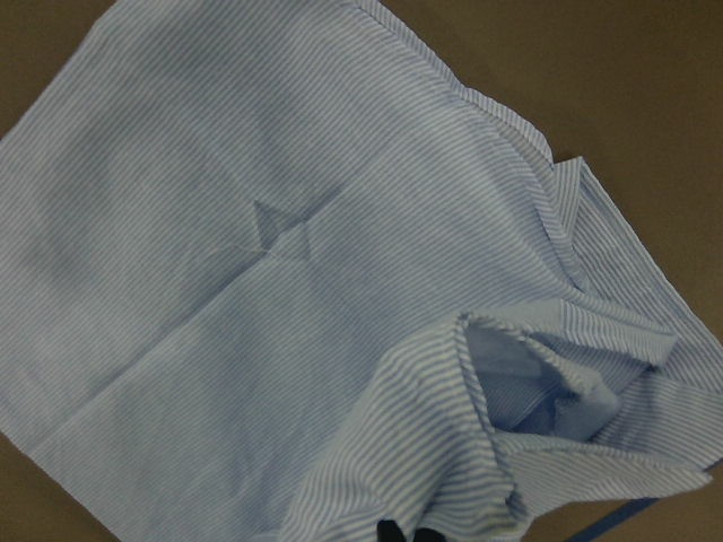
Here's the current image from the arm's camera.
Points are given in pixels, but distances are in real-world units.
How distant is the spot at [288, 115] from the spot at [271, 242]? 65 mm.
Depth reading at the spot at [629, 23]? 245 mm.
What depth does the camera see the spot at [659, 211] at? 266 mm.
